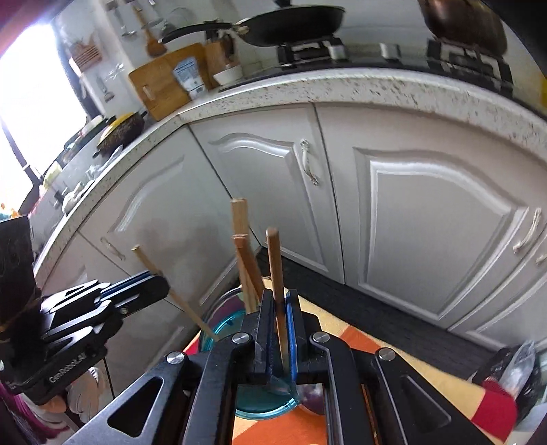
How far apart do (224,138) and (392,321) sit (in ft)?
2.621

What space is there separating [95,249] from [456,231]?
870 mm

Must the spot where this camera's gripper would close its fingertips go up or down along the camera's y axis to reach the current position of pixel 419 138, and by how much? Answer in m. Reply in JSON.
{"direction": "up", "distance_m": 0.181}

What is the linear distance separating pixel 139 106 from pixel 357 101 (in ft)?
3.510

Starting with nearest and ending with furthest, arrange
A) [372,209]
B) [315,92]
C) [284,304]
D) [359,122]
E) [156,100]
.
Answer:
[284,304] < [315,92] < [359,122] < [372,209] < [156,100]

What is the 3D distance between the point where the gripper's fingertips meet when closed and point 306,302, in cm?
19.7

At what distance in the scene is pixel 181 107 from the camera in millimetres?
627

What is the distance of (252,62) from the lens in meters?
0.715

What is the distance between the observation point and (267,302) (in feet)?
0.345

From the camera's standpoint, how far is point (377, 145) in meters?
0.275

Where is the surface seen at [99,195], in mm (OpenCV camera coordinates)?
(-466, -126, 404)

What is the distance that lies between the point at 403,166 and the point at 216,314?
1.090 ft

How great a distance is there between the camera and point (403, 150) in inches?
9.83

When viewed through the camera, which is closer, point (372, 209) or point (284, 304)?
point (284, 304)

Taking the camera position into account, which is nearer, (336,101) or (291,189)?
(336,101)

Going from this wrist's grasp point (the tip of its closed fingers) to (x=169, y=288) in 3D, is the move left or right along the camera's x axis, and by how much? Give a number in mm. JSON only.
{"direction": "left", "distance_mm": 78}

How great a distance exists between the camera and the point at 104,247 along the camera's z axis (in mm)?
472

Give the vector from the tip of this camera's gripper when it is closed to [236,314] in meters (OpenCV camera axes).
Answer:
(-0.042, 0.038, 0.078)

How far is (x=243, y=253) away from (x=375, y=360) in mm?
111

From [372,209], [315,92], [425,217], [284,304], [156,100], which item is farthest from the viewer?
[156,100]

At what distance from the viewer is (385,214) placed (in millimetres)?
378

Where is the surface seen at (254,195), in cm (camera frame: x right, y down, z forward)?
(-6.8, -15.1, 66.8)

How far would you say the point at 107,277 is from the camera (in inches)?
19.83

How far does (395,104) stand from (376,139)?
0.082 m

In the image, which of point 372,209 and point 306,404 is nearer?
point 306,404

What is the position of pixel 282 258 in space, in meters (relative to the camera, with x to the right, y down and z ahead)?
(0.033, 0.070, 0.967)

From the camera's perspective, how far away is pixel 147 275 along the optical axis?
0.134 meters
